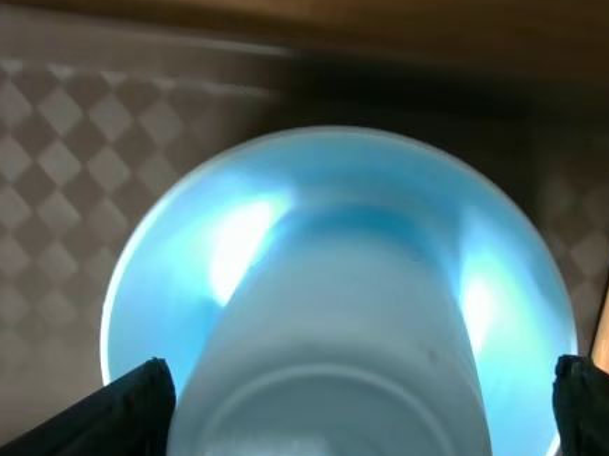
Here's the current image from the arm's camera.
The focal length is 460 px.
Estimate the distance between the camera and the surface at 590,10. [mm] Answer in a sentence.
The distance between the camera and the surface at 590,10 comes out to 137 millimetres.
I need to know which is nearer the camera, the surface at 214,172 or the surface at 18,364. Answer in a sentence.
From the camera's viewpoint, the closer of the surface at 214,172 and the surface at 18,364 is the surface at 214,172.
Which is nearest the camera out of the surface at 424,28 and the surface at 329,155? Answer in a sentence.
For the surface at 424,28 versus the surface at 329,155, closer to the camera is the surface at 329,155.
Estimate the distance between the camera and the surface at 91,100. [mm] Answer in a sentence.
The distance from the camera to the surface at 91,100 is 164 millimetres.
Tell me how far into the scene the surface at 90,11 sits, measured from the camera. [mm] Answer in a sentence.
From the look of it, the surface at 90,11 is 160 millimetres from the camera.
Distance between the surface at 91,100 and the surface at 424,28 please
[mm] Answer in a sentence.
The real-world distance between the surface at 91,100 and the surface at 424,28 is approximately 115 millimetres.
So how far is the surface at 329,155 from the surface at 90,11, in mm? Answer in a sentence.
Taking depth into account, the surface at 329,155 and the surface at 90,11 are 108 millimetres apart.
